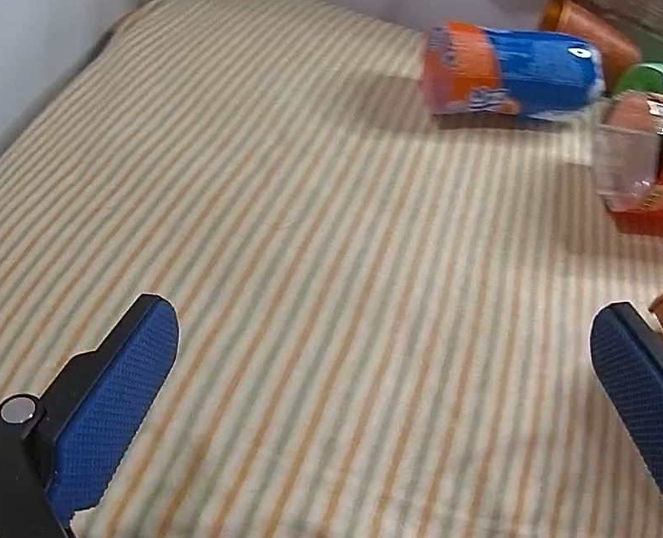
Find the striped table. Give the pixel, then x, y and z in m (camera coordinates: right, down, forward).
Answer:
(294, 267), at (-0.018, -0.001, 0.250)

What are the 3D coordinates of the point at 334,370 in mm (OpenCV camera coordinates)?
(1, 44, 221)

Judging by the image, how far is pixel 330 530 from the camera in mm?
180

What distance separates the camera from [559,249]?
274 millimetres

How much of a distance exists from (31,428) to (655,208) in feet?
1.033

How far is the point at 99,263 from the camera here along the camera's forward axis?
0.238 meters

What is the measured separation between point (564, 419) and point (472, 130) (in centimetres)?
20.3

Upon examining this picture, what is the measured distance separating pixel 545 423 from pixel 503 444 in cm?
2.4

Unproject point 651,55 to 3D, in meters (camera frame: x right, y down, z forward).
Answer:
(0.283, -0.177, 0.361)

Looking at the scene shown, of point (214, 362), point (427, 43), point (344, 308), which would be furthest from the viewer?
point (427, 43)

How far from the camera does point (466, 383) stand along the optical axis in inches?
8.77

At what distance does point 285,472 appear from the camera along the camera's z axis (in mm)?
192

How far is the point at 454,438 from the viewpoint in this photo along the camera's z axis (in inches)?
8.14

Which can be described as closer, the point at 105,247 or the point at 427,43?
the point at 105,247

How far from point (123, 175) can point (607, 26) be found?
14.88 inches

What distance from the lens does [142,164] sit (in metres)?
0.277

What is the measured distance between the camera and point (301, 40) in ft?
1.211

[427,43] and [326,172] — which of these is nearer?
[326,172]
